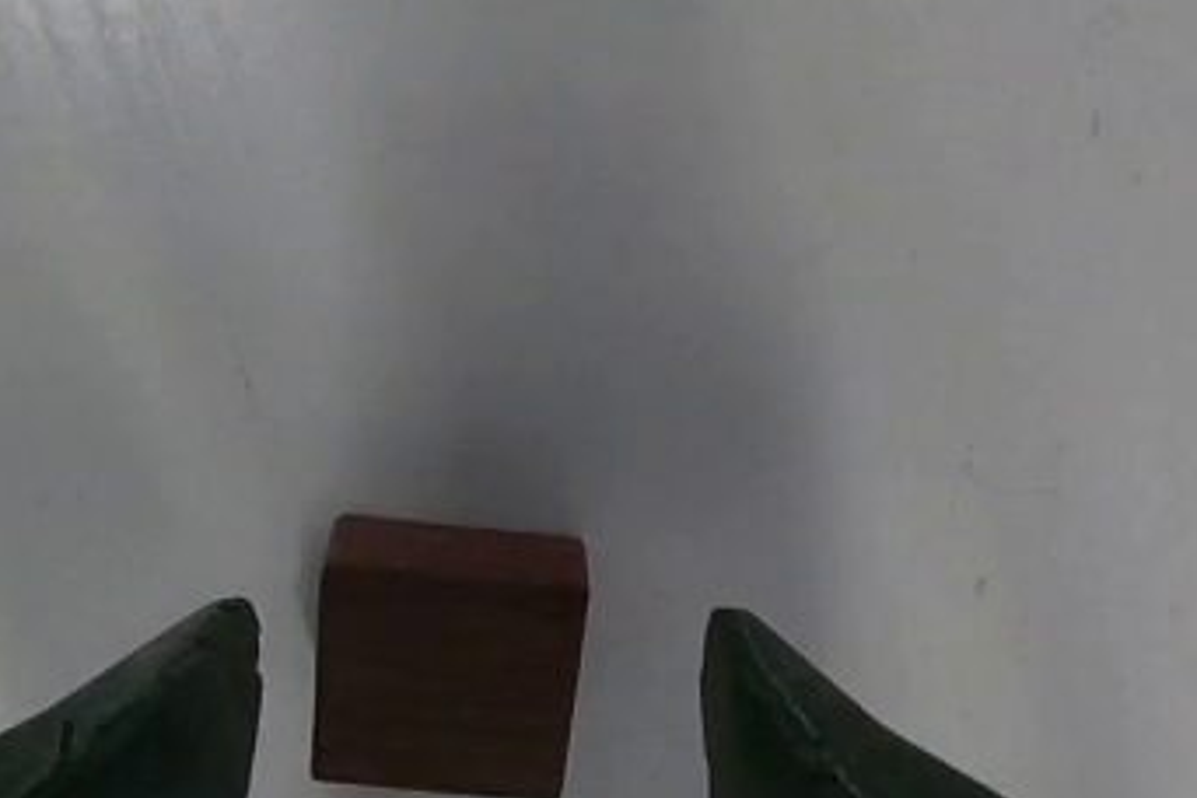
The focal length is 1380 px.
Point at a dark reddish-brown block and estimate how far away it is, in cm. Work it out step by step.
Location: (446, 621)
Edges: (433, 788), (460, 530)
Size in the image = √((460 - 433)² + (788 - 530)²) = 259 px
True size ≈ 3.1 cm
Depth = focal length · true size / size in the image = 1380 · 3.1 / 259 = 16.5 cm
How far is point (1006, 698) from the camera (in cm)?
17.4
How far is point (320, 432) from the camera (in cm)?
15.9
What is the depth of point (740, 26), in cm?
14.2
